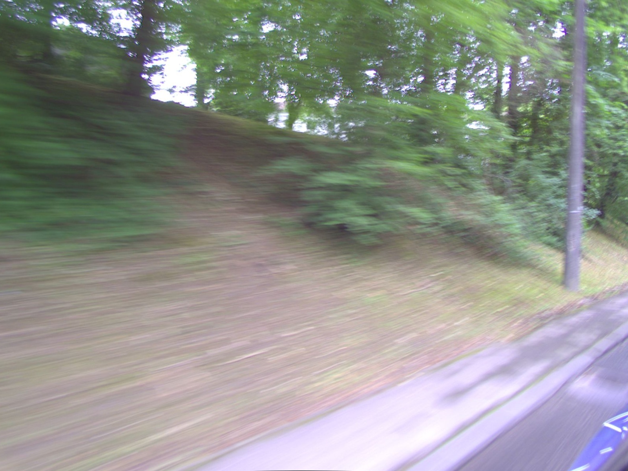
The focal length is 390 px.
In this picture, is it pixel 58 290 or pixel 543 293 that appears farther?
pixel 543 293

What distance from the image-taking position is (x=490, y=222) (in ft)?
30.8

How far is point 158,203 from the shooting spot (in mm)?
4907

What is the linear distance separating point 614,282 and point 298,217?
374 inches

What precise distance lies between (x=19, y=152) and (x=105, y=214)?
42.6 inches

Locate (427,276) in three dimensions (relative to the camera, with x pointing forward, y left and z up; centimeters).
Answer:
(728, -210, -72)

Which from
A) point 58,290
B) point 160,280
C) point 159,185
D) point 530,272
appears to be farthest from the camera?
point 530,272

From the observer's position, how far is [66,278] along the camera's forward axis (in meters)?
3.66

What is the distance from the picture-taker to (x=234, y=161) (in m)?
7.67

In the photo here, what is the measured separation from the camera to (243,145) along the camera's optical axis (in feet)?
27.9

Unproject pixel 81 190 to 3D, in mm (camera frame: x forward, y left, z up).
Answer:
(4609, 2806, 525)

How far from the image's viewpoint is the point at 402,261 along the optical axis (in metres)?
7.34

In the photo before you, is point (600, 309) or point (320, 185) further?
point (600, 309)

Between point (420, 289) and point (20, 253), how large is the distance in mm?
5296

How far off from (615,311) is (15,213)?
9316mm

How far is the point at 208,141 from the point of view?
788 cm

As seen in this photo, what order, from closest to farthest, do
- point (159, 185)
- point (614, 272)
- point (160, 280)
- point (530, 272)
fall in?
point (160, 280) → point (159, 185) → point (530, 272) → point (614, 272)

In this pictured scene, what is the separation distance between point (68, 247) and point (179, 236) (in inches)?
49.0

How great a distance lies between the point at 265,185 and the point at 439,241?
162 inches

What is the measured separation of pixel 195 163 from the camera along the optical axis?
695 cm

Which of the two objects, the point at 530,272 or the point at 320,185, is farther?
the point at 530,272

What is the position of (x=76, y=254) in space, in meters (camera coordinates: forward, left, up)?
(3.89, 2.41, -0.19)

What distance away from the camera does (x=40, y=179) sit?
4.16 meters
